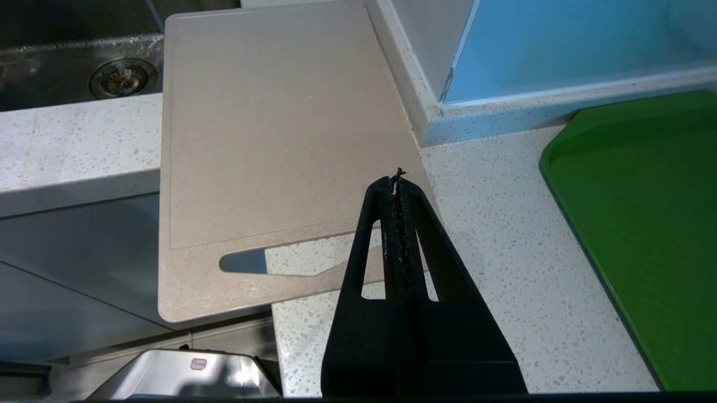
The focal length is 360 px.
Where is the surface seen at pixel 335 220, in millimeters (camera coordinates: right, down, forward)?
(-20, 14, 323)

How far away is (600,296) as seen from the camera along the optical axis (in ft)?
1.023

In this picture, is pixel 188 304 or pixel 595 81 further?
pixel 595 81

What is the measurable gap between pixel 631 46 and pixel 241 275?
1.364 ft

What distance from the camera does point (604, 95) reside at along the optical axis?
1.236ft

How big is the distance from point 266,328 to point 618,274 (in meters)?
0.945

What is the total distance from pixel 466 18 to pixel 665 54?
0.835 ft

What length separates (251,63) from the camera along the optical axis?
398mm

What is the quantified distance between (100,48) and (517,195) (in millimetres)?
778

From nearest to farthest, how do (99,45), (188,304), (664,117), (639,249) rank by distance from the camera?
(188,304) < (639,249) < (664,117) < (99,45)

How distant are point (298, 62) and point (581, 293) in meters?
0.368

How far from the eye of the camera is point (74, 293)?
0.573 metres

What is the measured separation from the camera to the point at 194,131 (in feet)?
1.150

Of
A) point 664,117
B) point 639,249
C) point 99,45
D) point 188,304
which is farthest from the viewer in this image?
point 99,45

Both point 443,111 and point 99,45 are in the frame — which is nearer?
point 443,111

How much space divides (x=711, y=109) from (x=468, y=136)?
0.937 feet

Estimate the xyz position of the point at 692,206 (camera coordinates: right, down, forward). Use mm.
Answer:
(339, 0, 358)

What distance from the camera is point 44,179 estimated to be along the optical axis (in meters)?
0.321

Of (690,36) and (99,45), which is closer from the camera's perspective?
(690,36)

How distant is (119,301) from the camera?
2.150 feet

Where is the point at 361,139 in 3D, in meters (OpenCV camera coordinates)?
(0.004, -0.067, 0.366)

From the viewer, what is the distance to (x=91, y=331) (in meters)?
0.780

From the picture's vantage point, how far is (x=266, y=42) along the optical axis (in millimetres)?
415
